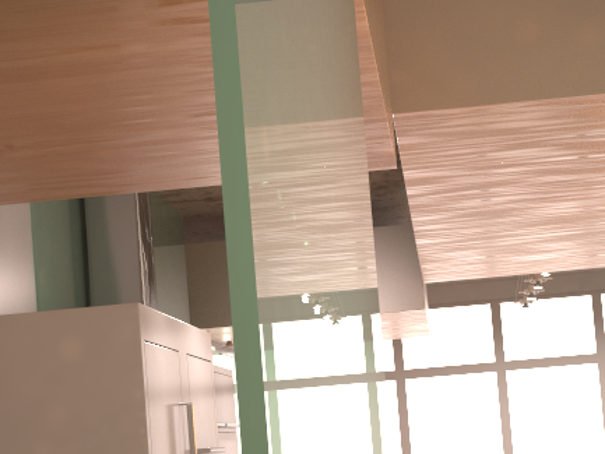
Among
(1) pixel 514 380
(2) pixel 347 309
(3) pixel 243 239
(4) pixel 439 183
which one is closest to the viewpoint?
(3) pixel 243 239

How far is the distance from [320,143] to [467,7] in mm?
2902

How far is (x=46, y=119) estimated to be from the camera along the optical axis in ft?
10.1

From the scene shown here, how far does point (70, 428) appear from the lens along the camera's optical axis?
3.91m

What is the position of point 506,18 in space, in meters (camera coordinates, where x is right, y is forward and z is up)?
(0.64, 3.92, 0.65)

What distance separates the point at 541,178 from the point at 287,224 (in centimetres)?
432

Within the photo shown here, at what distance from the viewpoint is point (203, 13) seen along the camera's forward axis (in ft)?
8.00

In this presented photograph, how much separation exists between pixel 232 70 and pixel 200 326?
759 cm

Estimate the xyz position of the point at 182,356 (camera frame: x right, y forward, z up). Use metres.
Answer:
(-0.44, 4.52, -0.48)

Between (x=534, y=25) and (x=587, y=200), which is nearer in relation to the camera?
(x=534, y=25)

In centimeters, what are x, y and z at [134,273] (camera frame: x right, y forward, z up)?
(-78, 583, -22)

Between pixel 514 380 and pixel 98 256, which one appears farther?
pixel 514 380

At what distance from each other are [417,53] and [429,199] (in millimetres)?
1443

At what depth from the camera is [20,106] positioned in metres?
2.97

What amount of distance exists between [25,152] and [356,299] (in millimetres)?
2121

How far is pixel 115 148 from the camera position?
3.41 m

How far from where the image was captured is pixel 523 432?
12123mm

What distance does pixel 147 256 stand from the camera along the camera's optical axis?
19.5 ft

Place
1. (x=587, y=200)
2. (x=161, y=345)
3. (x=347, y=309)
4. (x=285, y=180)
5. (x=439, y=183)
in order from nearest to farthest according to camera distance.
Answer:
(x=285, y=180)
(x=347, y=309)
(x=161, y=345)
(x=439, y=183)
(x=587, y=200)

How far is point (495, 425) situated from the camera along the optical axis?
479 inches

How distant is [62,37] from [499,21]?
179 centimetres

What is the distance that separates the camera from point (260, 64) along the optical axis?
766 millimetres

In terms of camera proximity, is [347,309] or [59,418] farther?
[59,418]
